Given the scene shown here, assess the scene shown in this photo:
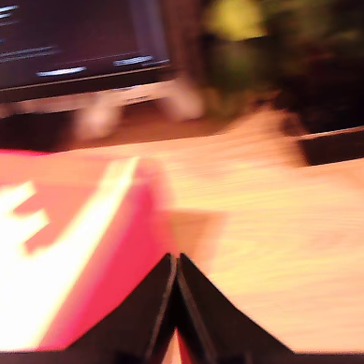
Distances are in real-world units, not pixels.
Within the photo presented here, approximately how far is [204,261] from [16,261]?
172 millimetres

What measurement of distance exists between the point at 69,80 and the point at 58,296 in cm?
26.8

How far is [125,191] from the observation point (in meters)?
0.321

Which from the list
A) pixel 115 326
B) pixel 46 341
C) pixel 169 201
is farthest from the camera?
pixel 169 201

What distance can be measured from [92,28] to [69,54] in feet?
0.131

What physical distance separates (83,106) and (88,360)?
0.568 meters

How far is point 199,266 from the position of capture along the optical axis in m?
0.394

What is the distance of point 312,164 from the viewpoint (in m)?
0.461

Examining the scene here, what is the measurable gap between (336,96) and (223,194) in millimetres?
170

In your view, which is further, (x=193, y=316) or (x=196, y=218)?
(x=196, y=218)

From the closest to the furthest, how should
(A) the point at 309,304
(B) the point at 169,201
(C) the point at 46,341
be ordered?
1. (C) the point at 46,341
2. (A) the point at 309,304
3. (B) the point at 169,201

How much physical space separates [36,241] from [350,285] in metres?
0.247

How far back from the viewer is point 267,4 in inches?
14.52

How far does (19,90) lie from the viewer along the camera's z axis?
0.469 metres

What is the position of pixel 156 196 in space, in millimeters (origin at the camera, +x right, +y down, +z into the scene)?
(-21, 12, 349)

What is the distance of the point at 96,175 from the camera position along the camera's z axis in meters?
0.340

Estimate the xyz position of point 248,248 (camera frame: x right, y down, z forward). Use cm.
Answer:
(6.1, 6.2, 39.8)

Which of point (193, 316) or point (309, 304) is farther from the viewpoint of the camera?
point (309, 304)

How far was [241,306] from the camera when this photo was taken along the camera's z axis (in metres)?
0.355

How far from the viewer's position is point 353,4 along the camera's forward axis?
361mm

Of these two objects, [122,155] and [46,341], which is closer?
[46,341]

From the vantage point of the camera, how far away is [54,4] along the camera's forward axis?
1.332 ft

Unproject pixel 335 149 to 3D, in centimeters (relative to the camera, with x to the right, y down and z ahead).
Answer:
(15.9, -3.3, 44.8)
